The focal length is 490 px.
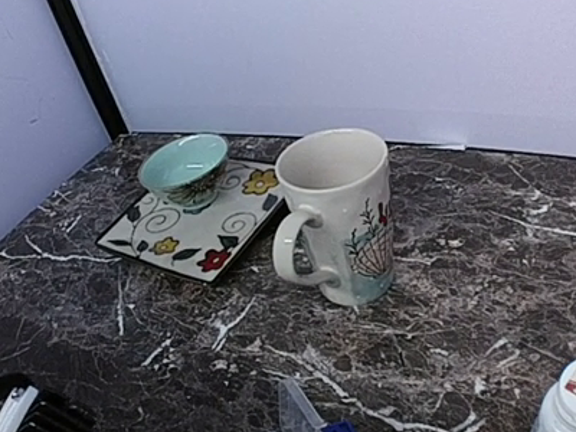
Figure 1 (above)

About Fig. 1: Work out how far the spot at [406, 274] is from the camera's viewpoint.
About 462mm

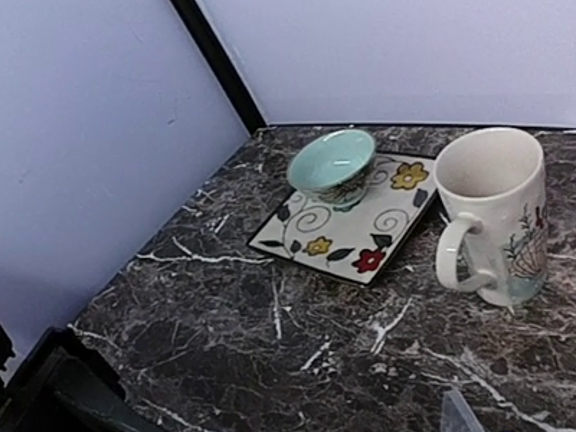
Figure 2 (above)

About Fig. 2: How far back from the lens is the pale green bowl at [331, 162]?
About 646mm

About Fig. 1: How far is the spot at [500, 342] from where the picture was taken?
About 376mm

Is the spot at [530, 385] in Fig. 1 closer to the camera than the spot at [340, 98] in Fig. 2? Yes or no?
Yes

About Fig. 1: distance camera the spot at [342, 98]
About 679mm

